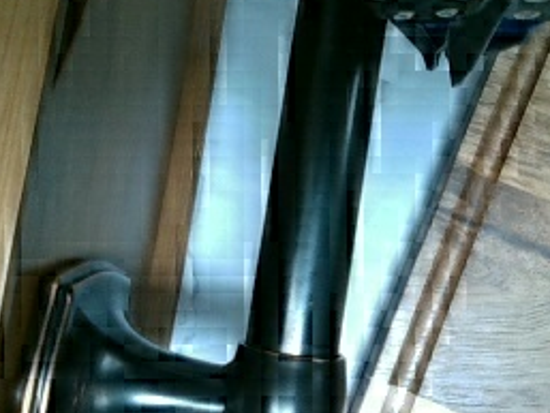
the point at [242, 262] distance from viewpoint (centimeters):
20.9
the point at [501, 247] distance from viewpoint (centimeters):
21.0
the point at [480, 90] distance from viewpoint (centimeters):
21.3
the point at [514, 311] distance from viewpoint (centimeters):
20.8
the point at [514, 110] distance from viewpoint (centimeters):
21.2
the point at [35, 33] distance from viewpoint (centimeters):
10.0
